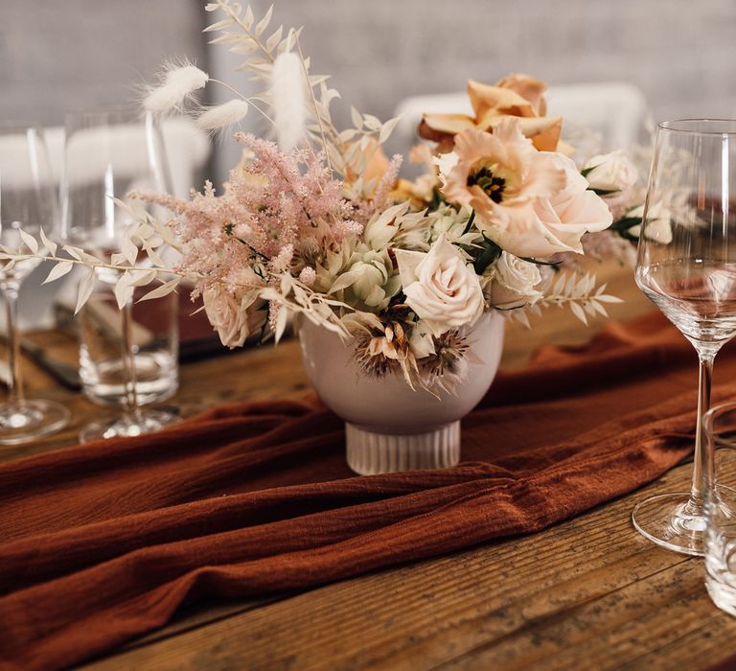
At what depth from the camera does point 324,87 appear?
0.79 meters

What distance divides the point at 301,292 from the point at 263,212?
0.09 m

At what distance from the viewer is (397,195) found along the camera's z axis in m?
0.89

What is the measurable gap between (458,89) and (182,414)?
80.1 inches

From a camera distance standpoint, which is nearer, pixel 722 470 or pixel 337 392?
pixel 722 470

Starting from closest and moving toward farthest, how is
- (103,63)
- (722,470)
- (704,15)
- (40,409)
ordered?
(722,470) < (40,409) < (103,63) < (704,15)

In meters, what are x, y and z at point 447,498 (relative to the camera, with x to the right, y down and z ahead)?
(0.07, 0.14, 0.74)

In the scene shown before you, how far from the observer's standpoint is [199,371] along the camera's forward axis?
1164 mm

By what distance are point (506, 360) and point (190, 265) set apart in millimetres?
580

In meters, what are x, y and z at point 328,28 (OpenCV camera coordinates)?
(-0.11, -0.86, 2.46)

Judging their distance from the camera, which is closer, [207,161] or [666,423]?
[666,423]

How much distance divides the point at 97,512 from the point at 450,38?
2.28 m

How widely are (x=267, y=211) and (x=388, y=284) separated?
4.5 inches

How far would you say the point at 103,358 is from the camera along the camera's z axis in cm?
109

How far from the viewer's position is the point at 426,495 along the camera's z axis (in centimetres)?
74

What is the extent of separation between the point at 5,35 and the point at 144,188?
1384mm

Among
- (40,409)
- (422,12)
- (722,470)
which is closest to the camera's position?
(722,470)

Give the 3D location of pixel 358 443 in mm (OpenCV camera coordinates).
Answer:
(-9, 101, 829)

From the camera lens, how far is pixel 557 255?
3.19ft

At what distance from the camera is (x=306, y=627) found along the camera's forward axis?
602 mm

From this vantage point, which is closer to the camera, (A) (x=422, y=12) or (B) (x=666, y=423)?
(B) (x=666, y=423)

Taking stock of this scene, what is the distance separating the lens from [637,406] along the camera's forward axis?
100cm

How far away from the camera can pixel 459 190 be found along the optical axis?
61 centimetres
